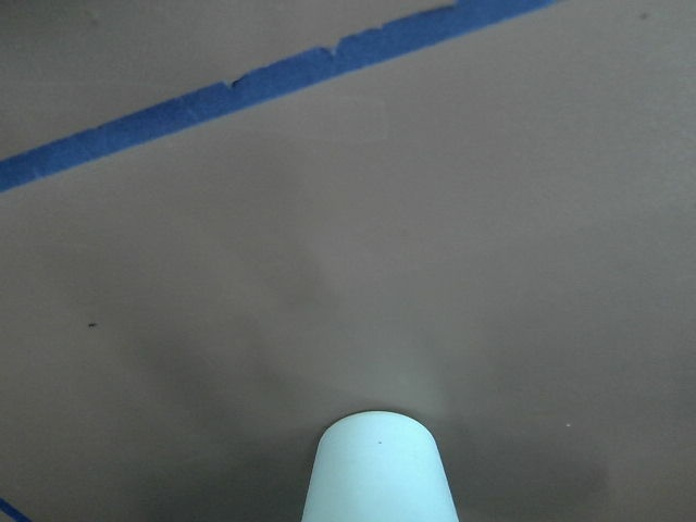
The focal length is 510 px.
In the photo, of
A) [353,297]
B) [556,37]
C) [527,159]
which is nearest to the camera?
[556,37]

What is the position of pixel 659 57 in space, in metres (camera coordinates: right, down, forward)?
(0.090, -0.060, 0.146)

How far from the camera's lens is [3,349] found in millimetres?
219

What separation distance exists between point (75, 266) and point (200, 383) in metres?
0.074

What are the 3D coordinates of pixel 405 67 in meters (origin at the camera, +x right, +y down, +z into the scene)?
(0.017, -0.058, 0.149)

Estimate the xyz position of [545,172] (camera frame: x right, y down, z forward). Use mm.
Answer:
(65, -30, 167)

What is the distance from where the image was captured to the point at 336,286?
196mm

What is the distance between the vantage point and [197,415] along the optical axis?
0.793 feet

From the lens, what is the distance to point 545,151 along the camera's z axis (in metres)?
0.163

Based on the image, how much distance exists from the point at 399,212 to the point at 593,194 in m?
0.065

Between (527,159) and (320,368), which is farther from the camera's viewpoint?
(320,368)

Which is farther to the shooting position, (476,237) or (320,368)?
(320,368)

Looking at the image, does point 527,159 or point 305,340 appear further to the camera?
point 305,340

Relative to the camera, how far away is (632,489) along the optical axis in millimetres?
270

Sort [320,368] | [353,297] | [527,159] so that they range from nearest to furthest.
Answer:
[527,159], [353,297], [320,368]

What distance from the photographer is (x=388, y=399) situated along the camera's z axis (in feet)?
0.765

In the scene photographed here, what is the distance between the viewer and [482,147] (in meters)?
0.163

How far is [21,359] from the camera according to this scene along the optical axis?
0.222 m

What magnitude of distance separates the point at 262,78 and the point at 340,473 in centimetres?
15.7

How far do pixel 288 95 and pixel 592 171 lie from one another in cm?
10.2

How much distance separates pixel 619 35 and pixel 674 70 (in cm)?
2.1

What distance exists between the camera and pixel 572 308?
200mm

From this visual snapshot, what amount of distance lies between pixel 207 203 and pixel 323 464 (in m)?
0.127
